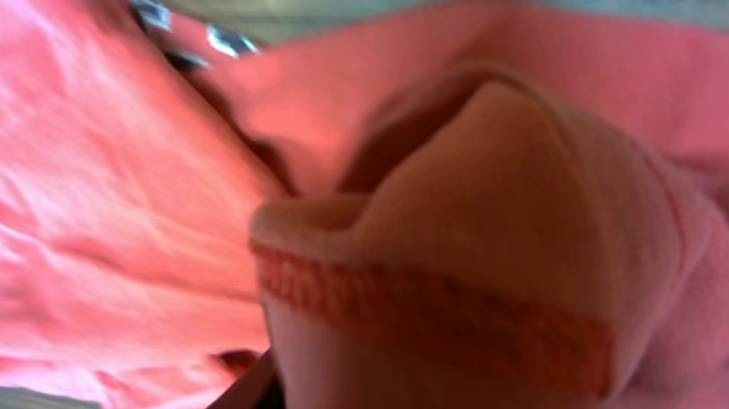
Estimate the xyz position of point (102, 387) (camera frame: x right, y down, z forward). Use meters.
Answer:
(-0.117, 0.082, 0.177)

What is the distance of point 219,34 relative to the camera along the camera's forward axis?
116mm

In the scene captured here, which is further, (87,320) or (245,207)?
(87,320)

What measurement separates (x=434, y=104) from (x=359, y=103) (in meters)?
0.021

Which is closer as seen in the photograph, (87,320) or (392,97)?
(392,97)

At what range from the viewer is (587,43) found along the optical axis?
0.307ft

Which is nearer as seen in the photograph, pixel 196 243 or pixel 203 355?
pixel 196 243

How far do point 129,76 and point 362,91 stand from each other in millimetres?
63

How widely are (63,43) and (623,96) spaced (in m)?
0.148

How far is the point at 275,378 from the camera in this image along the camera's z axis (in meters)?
0.067

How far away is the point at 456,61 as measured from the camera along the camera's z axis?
10.1 cm

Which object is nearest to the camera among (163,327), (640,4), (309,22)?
(640,4)

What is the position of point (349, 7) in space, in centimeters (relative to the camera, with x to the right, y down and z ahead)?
(-0.4, -5.3, 10.6)

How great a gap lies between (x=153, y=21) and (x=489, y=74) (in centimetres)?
9.8

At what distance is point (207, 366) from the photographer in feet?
0.489

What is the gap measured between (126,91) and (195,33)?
0.086 feet

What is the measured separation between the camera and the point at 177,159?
112 mm

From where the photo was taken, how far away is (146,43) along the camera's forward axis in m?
0.110

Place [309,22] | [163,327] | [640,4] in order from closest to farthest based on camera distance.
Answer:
[640,4], [309,22], [163,327]

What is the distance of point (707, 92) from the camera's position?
0.299ft

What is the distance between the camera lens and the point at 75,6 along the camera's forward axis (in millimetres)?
105

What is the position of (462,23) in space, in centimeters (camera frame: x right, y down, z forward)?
(2.4, -4.5, 9.8)

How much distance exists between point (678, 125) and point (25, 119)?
180 millimetres
